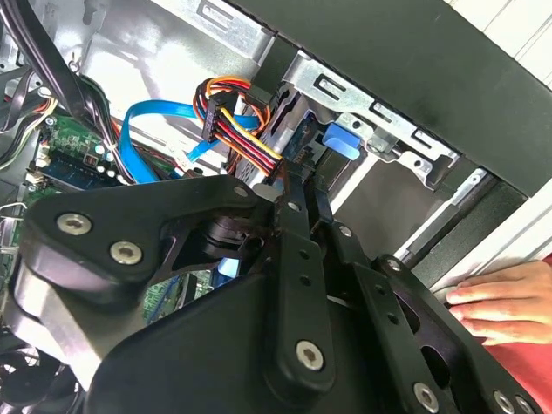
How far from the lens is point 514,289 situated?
15.02 inches

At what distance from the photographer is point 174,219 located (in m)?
0.085

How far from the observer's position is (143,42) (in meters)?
0.268

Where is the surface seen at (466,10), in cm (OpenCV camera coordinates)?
(14.9, -15.4, 26.7)

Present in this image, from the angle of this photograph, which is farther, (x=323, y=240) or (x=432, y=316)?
(x=323, y=240)

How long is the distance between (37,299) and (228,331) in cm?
3.9

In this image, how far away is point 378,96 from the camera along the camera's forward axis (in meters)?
0.126

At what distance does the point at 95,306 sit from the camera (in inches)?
2.64

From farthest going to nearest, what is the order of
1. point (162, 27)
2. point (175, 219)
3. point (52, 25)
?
point (162, 27) → point (52, 25) → point (175, 219)

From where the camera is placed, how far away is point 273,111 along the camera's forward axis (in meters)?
0.196

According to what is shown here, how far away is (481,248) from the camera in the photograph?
1.313 feet

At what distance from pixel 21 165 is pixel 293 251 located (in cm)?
32.7

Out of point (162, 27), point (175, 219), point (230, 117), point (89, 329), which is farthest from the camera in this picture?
point (162, 27)

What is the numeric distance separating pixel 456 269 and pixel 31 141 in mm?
465

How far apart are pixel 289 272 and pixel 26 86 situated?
21.0 centimetres

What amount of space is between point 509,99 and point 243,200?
108mm

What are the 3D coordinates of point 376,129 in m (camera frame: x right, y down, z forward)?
(0.043, -0.034, 0.149)

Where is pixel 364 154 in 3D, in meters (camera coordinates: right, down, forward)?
(0.041, -0.024, 0.159)

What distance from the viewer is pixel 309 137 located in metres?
0.158

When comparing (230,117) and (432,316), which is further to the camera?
(230,117)

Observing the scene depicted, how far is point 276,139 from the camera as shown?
6.73 inches

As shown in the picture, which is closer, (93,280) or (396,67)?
(93,280)

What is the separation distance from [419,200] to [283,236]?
0.133 m
